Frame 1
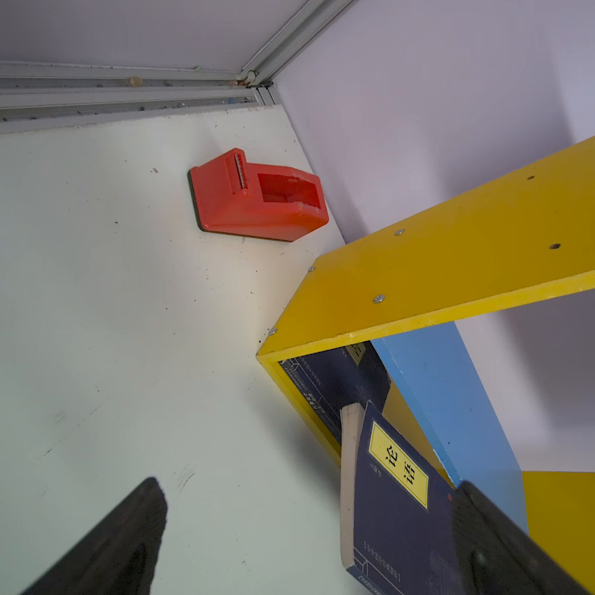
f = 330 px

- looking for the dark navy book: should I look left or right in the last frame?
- Right.
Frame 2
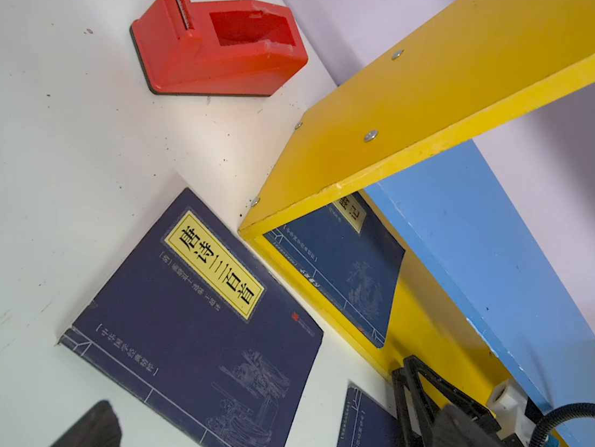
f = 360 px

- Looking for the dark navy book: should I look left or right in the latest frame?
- Left.
